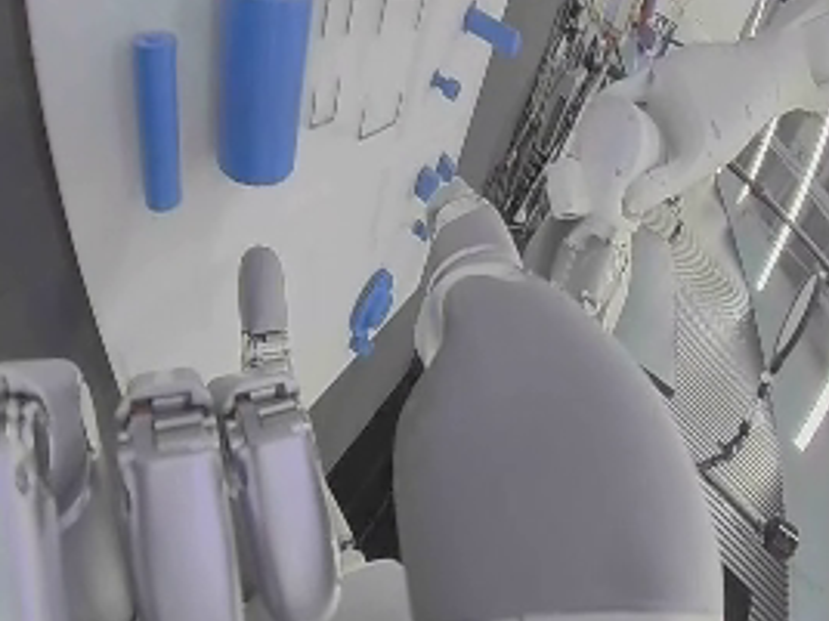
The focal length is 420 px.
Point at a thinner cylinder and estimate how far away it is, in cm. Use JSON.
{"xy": [156, 118], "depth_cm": 11.6}
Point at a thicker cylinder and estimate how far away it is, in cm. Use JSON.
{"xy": [261, 81], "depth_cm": 13.0}
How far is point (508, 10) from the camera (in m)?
0.364
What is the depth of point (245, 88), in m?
0.131
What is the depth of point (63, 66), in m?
0.095
